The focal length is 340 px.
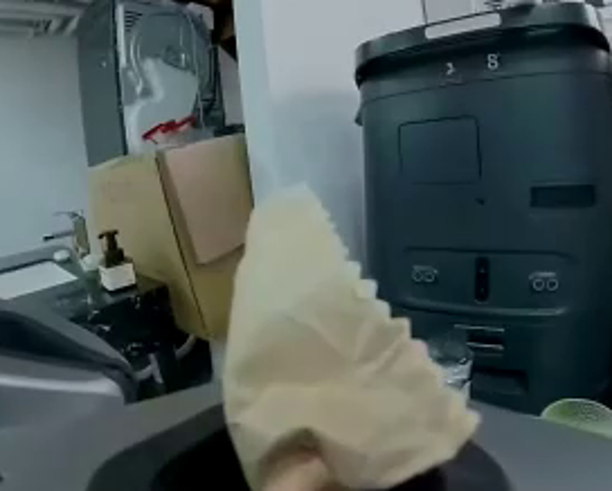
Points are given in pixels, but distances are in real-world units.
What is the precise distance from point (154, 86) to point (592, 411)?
1.649 meters

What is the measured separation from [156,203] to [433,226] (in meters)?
0.581

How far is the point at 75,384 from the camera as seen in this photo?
0.368 ft

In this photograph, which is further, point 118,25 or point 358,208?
point 118,25

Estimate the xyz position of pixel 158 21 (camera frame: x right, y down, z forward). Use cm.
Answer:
(-68.5, -100.6, 127.6)

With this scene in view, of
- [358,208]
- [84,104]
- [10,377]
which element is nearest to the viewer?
[10,377]

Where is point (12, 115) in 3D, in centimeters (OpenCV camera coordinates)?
(-249.7, -101.1, 220.7)

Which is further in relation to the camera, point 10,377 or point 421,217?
point 421,217

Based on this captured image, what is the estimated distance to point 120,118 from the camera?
1241 millimetres

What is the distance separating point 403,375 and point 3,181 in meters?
3.382

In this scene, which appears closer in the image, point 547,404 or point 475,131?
point 475,131

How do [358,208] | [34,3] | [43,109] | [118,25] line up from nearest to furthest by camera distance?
1. [358,208]
2. [118,25]
3. [34,3]
4. [43,109]

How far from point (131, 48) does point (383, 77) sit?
1.191 metres

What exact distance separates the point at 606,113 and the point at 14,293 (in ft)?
4.722

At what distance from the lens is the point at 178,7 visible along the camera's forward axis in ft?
4.407

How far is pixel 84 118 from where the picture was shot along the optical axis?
146.4 centimetres

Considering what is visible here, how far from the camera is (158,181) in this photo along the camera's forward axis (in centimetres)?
66.8

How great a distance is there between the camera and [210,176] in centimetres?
72.7

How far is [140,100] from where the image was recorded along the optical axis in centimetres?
127.9

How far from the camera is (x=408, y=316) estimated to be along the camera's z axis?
72.9 cm

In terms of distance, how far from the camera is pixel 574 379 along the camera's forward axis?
563mm

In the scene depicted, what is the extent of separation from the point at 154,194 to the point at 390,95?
542 mm

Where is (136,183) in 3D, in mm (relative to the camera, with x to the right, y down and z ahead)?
(-392, -135, 725)
